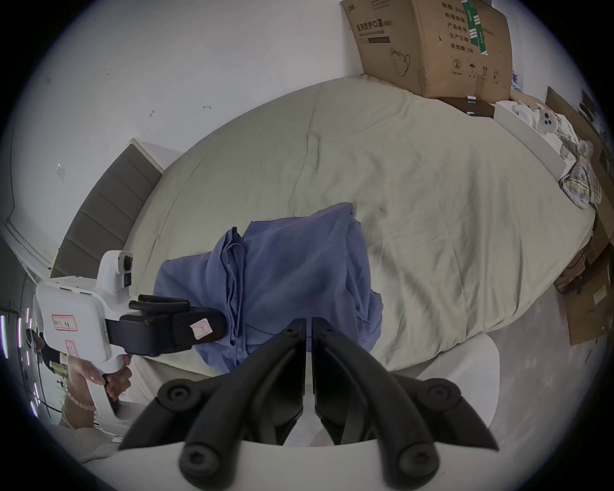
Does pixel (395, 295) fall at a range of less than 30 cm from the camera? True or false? True
